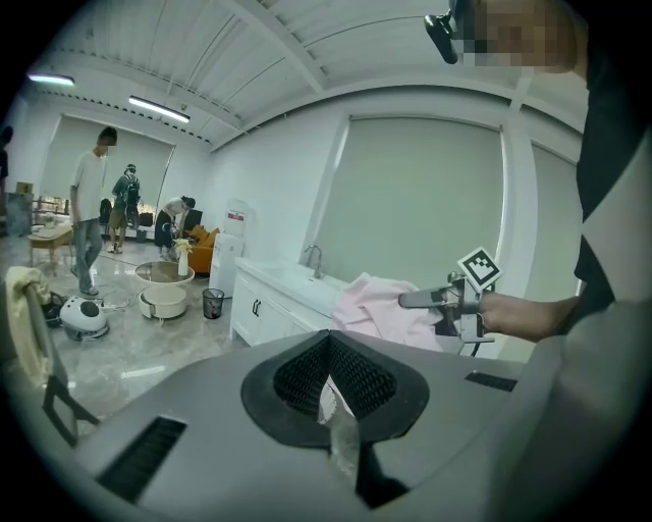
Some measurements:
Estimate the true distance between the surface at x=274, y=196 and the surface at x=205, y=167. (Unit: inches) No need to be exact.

142in.

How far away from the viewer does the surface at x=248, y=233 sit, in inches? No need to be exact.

77in.

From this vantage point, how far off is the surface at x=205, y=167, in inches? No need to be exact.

129in.

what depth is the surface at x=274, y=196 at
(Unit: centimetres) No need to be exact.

174cm.

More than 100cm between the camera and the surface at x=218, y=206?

Yep.

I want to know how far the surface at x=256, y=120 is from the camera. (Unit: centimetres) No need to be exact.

200cm.

